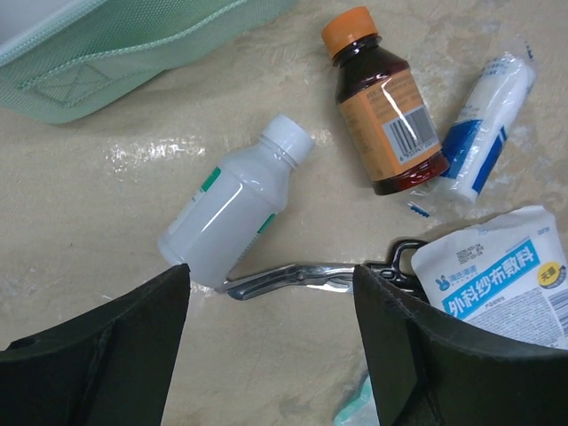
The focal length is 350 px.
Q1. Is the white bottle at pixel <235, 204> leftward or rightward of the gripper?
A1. left

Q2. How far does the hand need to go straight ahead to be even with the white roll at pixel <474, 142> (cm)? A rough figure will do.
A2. approx. 8 centimeters

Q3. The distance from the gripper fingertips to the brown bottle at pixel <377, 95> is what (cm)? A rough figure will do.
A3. approx. 11 centimeters

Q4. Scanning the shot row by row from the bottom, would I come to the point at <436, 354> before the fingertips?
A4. yes

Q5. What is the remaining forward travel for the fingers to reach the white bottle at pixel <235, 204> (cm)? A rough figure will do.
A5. approx. 4 centimeters

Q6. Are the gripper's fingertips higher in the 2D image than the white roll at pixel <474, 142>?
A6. no

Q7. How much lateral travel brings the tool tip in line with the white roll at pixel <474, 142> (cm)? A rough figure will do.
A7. right: 11 centimeters

